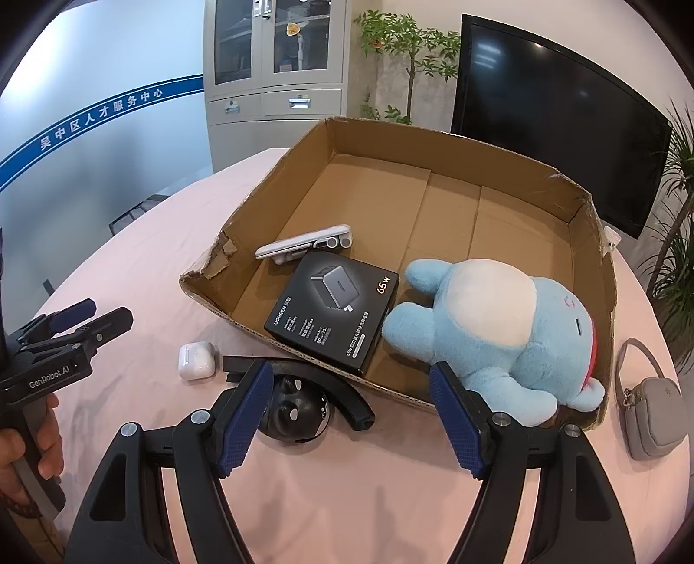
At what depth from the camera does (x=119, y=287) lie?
32.8 centimetres

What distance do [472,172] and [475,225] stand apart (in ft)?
0.326

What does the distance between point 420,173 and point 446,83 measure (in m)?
1.018

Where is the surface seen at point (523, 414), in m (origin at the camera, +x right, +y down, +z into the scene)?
(0.126, 0.088, 0.147)

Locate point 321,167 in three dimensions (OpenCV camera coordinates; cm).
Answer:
(-4.3, -20.0, 39.3)

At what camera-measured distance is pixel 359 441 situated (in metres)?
0.207

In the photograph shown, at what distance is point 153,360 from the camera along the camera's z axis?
0.246 meters

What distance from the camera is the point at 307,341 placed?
227mm

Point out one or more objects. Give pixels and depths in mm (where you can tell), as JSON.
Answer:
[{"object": "small grey handbag", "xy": [651, 417]}, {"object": "black screen", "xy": [555, 117]}, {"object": "blue plush toy", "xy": [490, 330], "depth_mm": 171}, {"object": "open cardboard box", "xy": [456, 148], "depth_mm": 329}, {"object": "black charger box", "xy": [334, 308], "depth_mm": 239}, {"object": "white earbud case", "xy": [196, 360], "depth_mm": 234}]

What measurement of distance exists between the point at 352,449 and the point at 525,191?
1.371ft

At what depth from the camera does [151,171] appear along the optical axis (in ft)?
3.456

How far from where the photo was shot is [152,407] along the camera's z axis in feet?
0.676

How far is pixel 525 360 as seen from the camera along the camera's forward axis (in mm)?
165

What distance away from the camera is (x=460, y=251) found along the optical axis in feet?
1.011

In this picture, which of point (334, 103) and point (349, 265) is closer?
point (349, 265)

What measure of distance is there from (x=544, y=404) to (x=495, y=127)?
108.5 centimetres

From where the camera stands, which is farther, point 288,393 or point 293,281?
point 293,281

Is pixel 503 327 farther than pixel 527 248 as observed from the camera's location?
No
